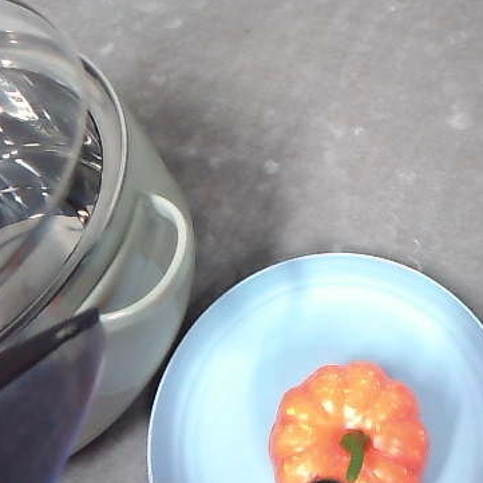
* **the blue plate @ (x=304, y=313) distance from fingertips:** 24.9 centimeters
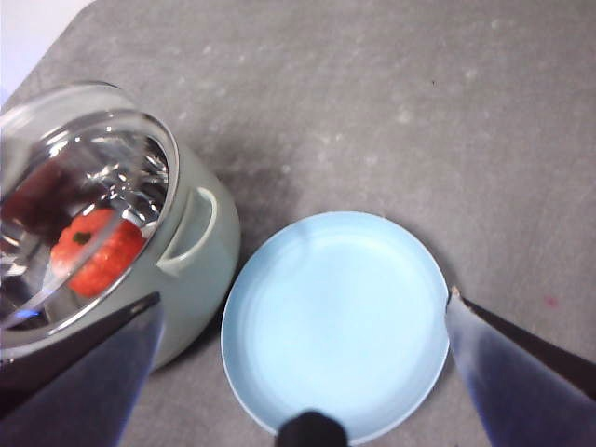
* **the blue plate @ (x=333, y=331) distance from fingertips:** 24.9 centimeters
